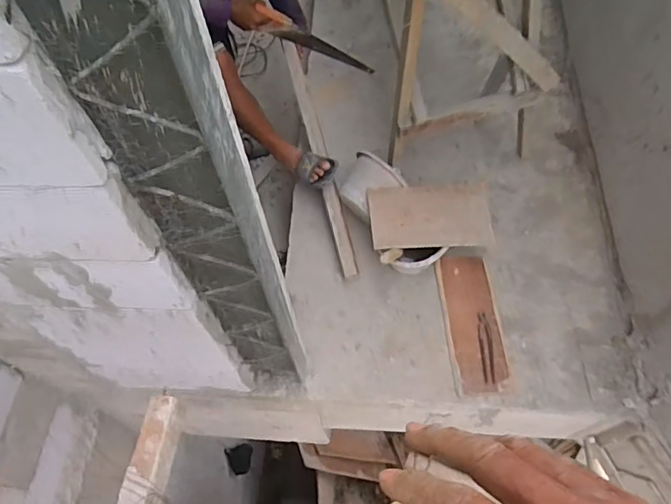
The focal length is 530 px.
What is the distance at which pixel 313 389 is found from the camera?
1587mm

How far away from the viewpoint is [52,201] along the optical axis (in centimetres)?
74.5

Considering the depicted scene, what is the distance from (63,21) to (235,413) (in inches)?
56.06

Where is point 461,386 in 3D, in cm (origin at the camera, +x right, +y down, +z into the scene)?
(36.4, 38.9, 153.6)

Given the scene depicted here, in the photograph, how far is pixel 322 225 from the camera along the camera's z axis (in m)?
1.736

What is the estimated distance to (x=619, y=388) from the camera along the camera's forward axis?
4.811 feet

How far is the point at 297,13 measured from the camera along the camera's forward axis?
1889mm

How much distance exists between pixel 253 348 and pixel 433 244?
0.619 m

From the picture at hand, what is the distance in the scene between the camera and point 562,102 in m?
1.962

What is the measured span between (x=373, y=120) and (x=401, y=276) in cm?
56.8

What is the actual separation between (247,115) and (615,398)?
133.4 centimetres

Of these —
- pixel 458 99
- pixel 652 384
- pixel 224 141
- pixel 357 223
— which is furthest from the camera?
pixel 458 99

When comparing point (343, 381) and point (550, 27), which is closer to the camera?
point (343, 381)

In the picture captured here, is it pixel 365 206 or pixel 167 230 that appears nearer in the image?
pixel 167 230

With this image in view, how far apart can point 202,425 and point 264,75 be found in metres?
1.620

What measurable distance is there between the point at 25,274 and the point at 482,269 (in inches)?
49.70

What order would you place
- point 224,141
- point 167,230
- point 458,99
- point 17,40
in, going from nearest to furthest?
point 17,40 < point 224,141 < point 167,230 < point 458,99

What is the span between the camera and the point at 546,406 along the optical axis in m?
1.492

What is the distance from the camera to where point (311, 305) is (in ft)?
5.445

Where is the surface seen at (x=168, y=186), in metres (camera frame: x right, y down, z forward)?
(-0.247, -0.097, 0.781)

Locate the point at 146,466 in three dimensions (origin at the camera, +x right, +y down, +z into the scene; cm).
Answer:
(-26.4, 29.9, 73.2)

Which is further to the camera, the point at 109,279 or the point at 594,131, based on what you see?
the point at 594,131

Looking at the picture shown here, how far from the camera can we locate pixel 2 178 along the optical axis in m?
0.707
